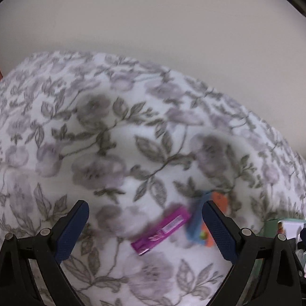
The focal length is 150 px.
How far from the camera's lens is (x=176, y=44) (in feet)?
0.852

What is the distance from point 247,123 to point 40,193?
0.402m

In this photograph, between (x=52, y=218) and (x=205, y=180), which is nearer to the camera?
(x=52, y=218)

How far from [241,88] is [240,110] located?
2.23 inches

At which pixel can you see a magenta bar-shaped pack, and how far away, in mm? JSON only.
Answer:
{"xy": [160, 229], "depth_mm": 150}

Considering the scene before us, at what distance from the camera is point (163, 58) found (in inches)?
11.88

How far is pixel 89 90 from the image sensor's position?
243 millimetres

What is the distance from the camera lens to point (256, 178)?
0.698ft

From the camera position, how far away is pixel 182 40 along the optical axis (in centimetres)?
24.8

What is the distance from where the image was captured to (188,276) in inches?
5.29

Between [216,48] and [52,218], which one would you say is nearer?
[52,218]

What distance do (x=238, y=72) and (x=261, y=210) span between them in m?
0.289

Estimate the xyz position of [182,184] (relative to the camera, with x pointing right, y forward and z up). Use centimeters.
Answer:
(4.1, 19.0, -4.2)

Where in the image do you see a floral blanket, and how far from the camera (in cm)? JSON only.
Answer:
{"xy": [121, 141], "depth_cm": 20.4}

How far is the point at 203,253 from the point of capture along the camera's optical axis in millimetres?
150

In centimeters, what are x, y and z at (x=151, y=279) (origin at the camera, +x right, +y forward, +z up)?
(0.0, 12.8, -15.6)

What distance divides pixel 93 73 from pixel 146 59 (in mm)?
138

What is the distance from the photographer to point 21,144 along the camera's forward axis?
17.5cm
